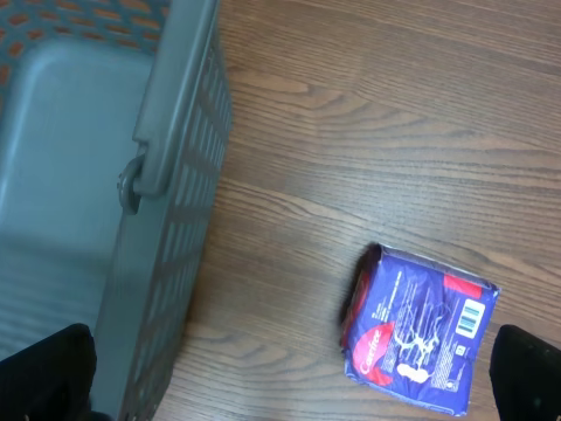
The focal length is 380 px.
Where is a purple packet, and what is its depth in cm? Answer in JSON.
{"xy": [421, 308], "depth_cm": 34.7}
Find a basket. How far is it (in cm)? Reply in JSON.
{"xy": [47, 253], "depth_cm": 41.3}
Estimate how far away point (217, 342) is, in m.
0.411
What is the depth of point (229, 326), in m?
0.411
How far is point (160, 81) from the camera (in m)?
0.162
